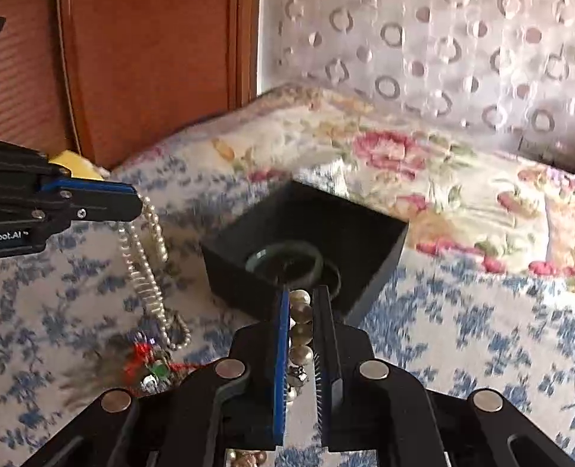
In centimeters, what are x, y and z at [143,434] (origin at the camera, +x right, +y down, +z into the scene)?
(-3.2, 4.5, 6.8)

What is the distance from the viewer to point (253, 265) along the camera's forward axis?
335mm

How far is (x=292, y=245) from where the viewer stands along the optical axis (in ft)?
1.126

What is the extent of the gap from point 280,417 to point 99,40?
3.412ft

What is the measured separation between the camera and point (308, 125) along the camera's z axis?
1265 millimetres

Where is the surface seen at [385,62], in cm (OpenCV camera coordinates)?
(56.2, -98.3, 190.1)

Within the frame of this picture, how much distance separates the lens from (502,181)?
1045 mm

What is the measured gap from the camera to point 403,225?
0.309 m

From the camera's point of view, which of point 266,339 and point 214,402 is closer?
point 214,402

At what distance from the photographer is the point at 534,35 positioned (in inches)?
53.87

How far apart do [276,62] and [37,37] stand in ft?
5.911

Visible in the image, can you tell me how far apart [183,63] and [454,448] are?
1280mm

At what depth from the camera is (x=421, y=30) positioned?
168.5 centimetres

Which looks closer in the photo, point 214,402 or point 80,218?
point 214,402

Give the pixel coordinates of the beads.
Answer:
(161, 248)

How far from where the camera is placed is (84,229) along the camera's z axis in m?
0.377

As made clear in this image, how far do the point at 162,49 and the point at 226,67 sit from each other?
0.340 m

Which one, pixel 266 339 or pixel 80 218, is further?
pixel 80 218

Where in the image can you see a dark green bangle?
(285, 264)

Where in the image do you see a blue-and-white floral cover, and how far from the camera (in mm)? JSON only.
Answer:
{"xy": [482, 342], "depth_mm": 274}
